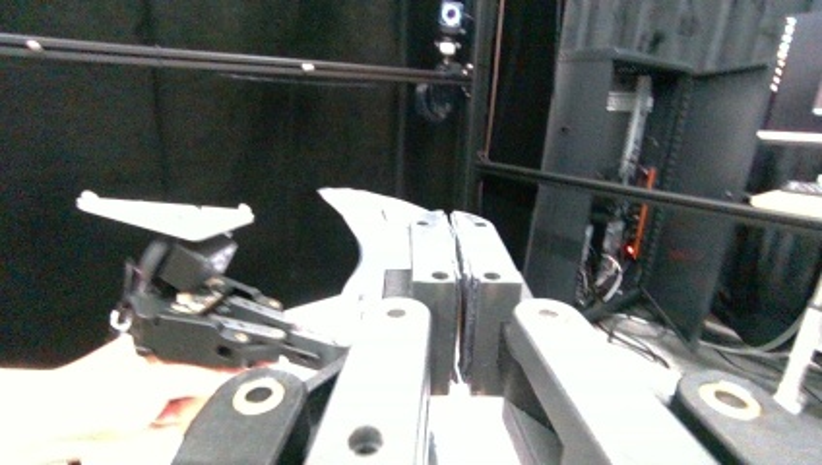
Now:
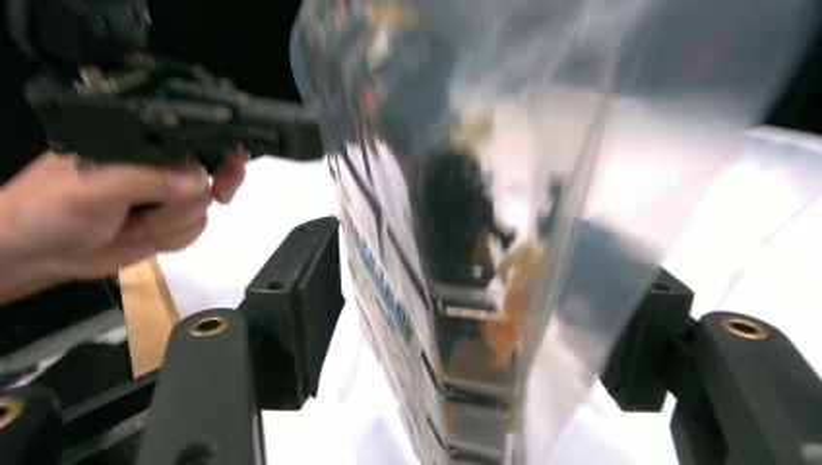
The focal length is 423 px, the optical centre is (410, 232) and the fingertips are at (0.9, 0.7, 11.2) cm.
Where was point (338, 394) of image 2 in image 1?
out of view
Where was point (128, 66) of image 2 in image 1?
[209, 290]
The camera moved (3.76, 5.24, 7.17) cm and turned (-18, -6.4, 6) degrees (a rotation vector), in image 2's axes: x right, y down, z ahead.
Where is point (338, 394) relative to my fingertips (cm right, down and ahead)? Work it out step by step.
Match in image 1: out of view, so can't triangulate
Estimated depth ≈ 25.0 cm
Right of the camera = (x - centre x) · depth / focal length = (338 - 410) · 25.0 / 423 = -4.3 cm
Down from the camera = (y - centre y) · depth / focal length = (394 - 232) · 25.0 / 423 = 9.6 cm
From the fingertips = (right, down, depth) - fingertips = (-4.3, 9.6, 25.0) - (0.9, 0.7, 11.2) = (-5.2, 8.9, 13.8) cm
Would closing now pinch that exact spot? no
